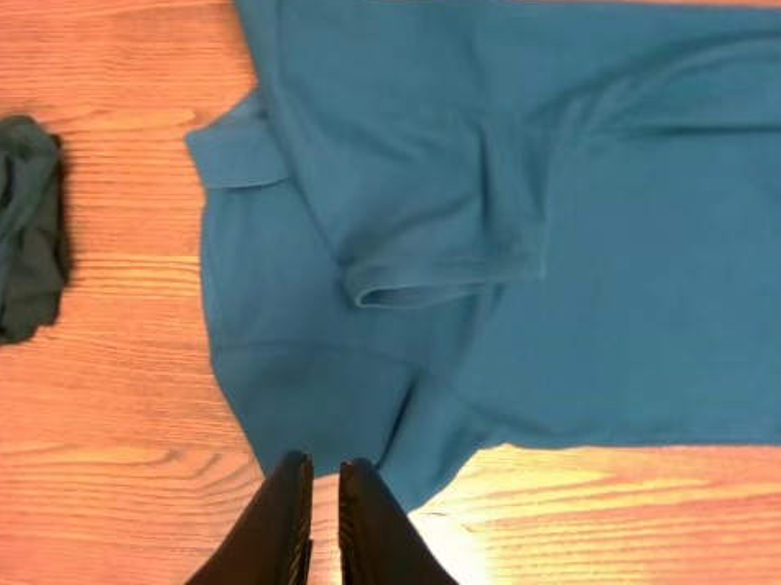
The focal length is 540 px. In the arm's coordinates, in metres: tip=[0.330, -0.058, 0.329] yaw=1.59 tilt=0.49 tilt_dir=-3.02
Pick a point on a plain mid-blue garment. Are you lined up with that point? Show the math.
Plain mid-blue garment: pixel (530, 183)
Spot straight below the gripper: (349, 345)
Error right in the picture ~ 0.143 m
Error up in the picture ~ 0.131 m
Picture right, in the arm's axes = (cos(yaw), sin(yaw)) = (cos(1.59), sin(1.59)) = (-0.019, 1.000)
Picture up, in the arm's axes = (-sin(yaw), cos(yaw)) = (-1.000, -0.019)
Move = error right * picture right + error up * picture up = 0.143 * (-0.019, 1.000) + 0.131 * (-1.000, -0.019) = (-0.134, 0.141) m
Target = tip + move = (0.330, -0.058) + (-0.134, 0.141) = (0.196, 0.083) m
Distance to move = sqrt((-0.134)**2 + 0.141**2) = 0.195 m
Lined up (within 0.02 m)? 0.195 >= 0.02, so no
